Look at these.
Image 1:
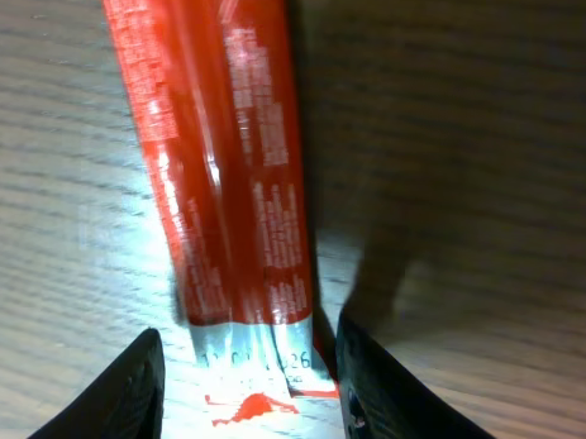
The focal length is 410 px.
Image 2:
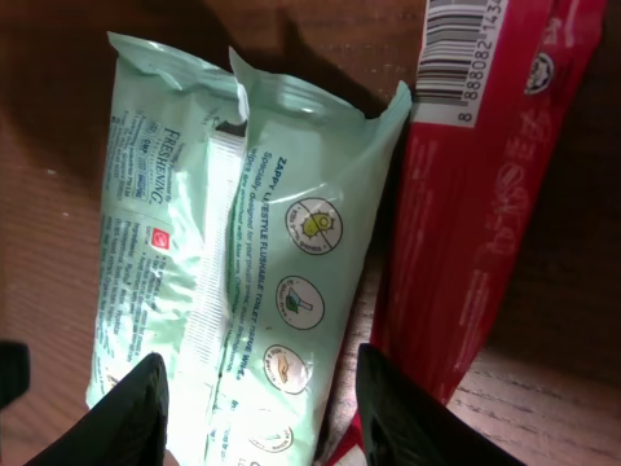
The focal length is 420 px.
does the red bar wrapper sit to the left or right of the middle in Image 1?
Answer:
Left.
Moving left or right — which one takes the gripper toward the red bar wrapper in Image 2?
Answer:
Right.
